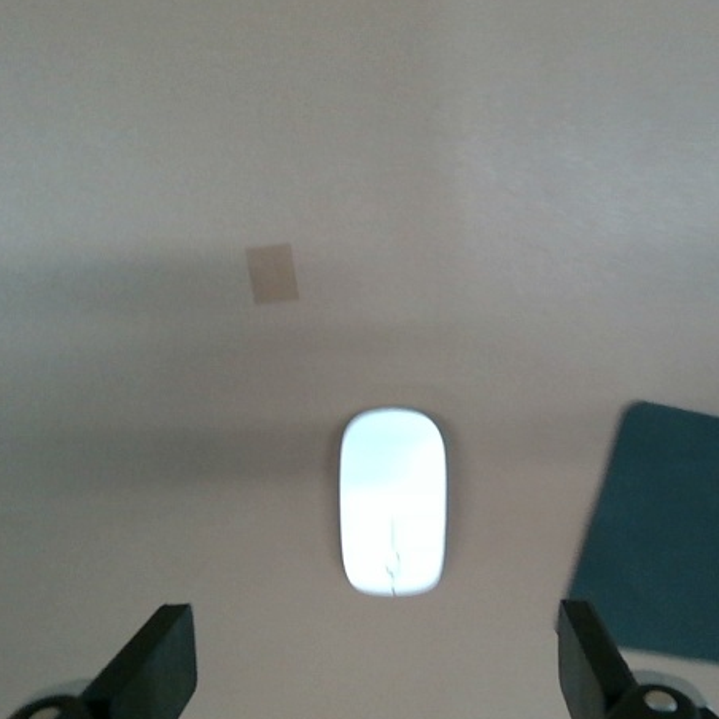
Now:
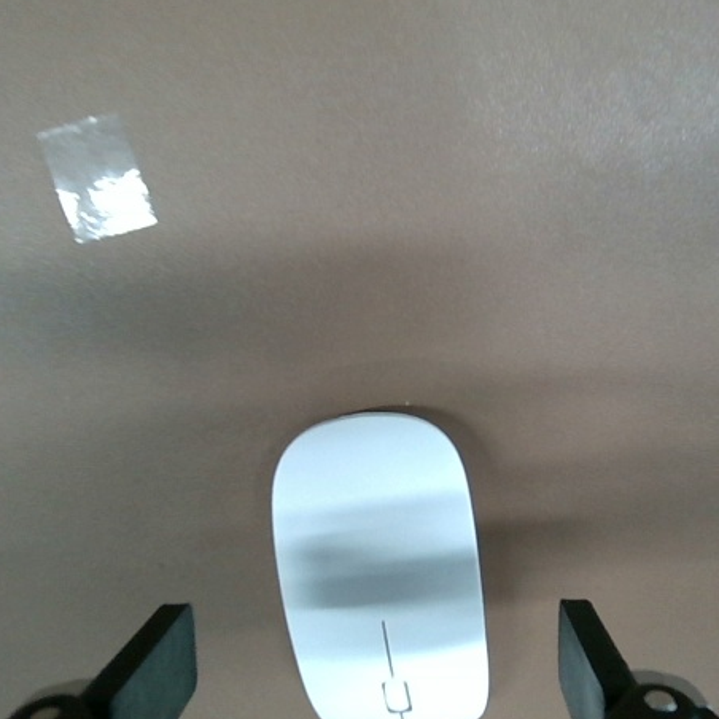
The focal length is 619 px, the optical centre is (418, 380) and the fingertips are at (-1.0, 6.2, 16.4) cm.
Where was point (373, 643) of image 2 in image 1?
[384, 531]
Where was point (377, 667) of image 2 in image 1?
[384, 544]
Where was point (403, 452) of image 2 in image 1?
[411, 430]
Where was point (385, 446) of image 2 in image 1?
[402, 427]
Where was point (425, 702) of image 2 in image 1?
[407, 570]
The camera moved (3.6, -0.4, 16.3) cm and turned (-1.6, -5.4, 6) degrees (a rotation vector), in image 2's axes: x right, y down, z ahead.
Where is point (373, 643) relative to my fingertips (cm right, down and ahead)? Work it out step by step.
Match in image 1: (384, 531)
Lens distortion: small
Corrected for the turn = (384, 531) rotated by (1.6, 5.4, -6) degrees = (457, 513)
Shift in y = 513 - 643 = -130 px
Pixels from centre = 513 - 380 = 133 px
Depth = (focal length * move down - pixels from centre * move ahead) / shift = (619 * (-0.4) - 133 * 16.3) / (-130) = (-247.6 - 2167.9) / (-130) = -2415.5 / (-130) = 18.6 cm
Right of the camera = (x - centre x) * depth / focal length = (373 - 418) * 18.6 / 619 = -1.4 cm
Down from the camera = (y - centre y) * depth / focal length = (643 - 380) * 18.6 / 619 = 7.9 cm
Offset = (right, down, depth) - fingertips = (-1.4, 7.9, 18.6) - (-1.0, 6.2, 16.4) = (-0.4, 1.7, 2.2) cm
Is that point where the fingertips would close? no
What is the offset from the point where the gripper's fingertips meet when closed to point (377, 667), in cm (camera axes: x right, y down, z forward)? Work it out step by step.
Match in image 1: (384, 544)
Lens distortion: small
Corrected for the turn = (384, 544) rotated by (1.6, 5.4, -6) degrees = (459, 525)
Shift in y = 525 - 667 = -142 px
Pixels from centre = 525 - 380 = 145 px
Depth = (focal length * move down - pixels from centre * move ahead) / shift = (619 * (-0.4) - 145 * 16.3) / (-142) = (-247.6 - 2363.5) / (-142) = -2611.1 / (-142) = 18.4 cm
Right of the camera = (x - centre x) * depth / focal length = (377 - 418) * 18.4 / 619 = -1.2 cm
Down from the camera = (y - centre y) * depth / focal length = (667 - 380) * 18.4 / 619 = 8.5 cm
Offset = (right, down, depth) - fingertips = (-1.2, 8.5, 18.4) - (-1.0, 6.2, 16.4) = (-0.2, 2.3, 2.0) cm
Is that point where the fingertips would close? no
